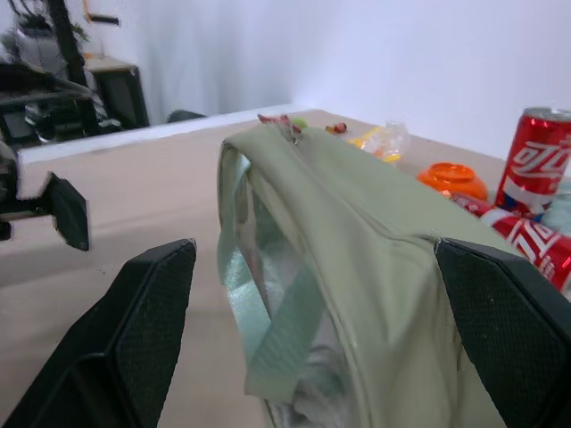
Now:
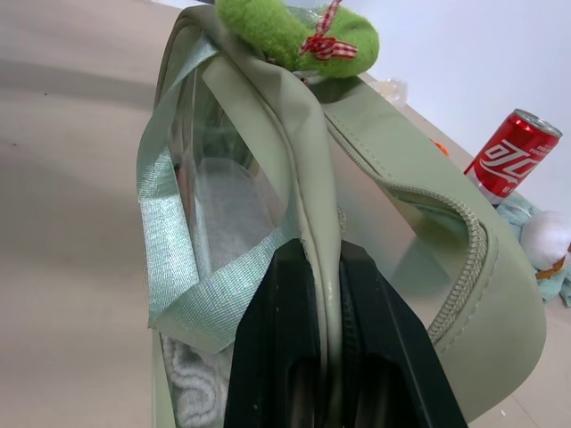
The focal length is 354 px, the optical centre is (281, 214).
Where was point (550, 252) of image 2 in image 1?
out of view
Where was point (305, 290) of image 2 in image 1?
on the gripper
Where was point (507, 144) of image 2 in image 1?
[532, 145]
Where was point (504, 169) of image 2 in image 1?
[541, 168]
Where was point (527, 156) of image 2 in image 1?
[559, 148]
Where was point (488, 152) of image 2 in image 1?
[517, 159]
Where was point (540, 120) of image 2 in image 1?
[554, 111]
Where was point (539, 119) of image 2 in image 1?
[553, 110]
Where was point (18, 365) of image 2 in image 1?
out of view
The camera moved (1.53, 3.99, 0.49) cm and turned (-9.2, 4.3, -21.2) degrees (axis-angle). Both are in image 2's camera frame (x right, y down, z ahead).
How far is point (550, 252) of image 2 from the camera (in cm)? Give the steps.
Match in image 1: out of view, so can't triangulate
Depth by eye ≈ 36.8 cm
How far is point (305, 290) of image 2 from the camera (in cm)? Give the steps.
Match in image 1: it moves with the camera, so can't triangulate
Depth by eye ≈ 6.7 cm
